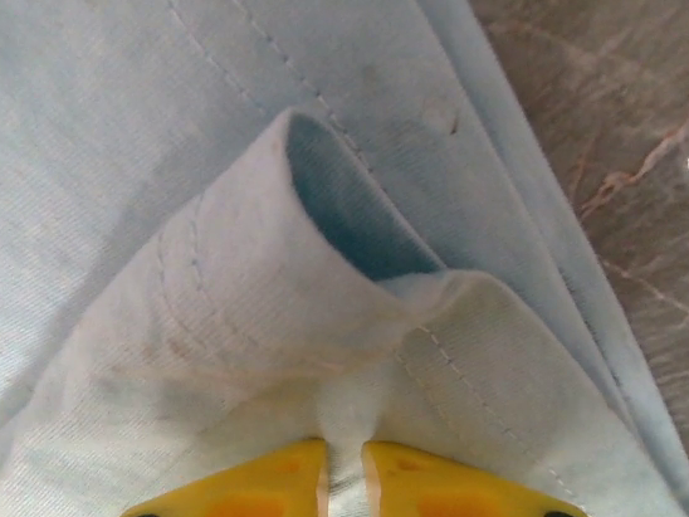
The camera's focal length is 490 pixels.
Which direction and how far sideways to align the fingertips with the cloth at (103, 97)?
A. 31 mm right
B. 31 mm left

B.

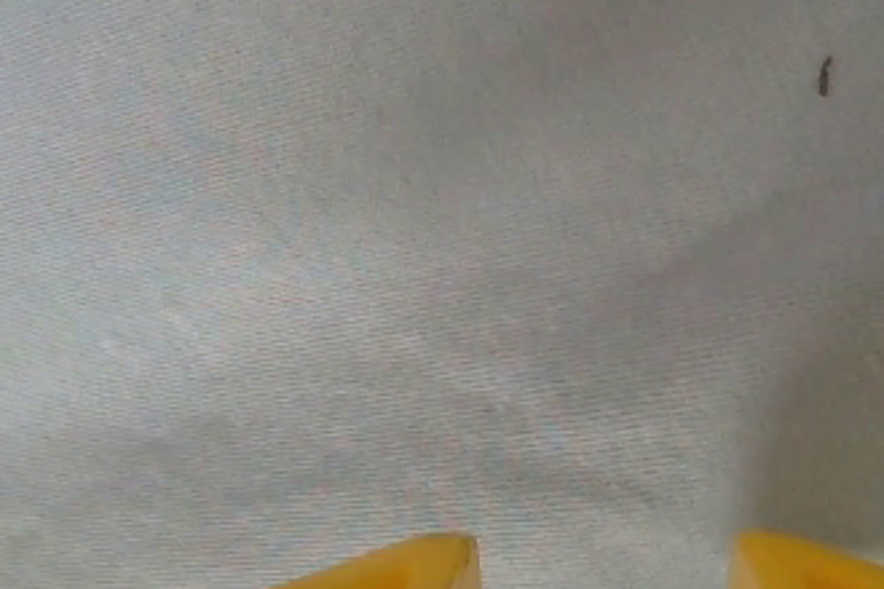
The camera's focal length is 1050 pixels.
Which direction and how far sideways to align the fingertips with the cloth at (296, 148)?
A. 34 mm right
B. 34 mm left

B.

